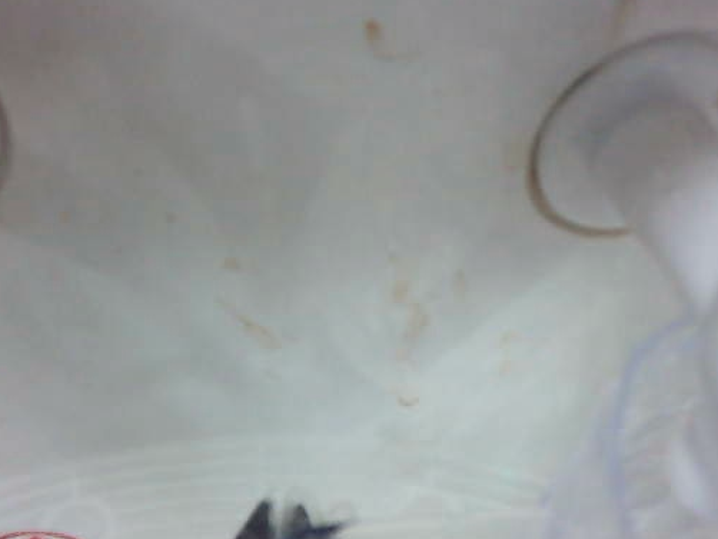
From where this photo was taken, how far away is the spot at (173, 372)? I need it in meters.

~0.118 meters

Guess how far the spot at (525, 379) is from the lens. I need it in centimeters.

~13.1 centimeters

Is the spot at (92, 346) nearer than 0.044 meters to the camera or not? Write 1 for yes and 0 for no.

0

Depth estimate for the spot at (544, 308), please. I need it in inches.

~4.7 inches

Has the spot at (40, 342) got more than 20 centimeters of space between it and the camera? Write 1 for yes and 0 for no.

0

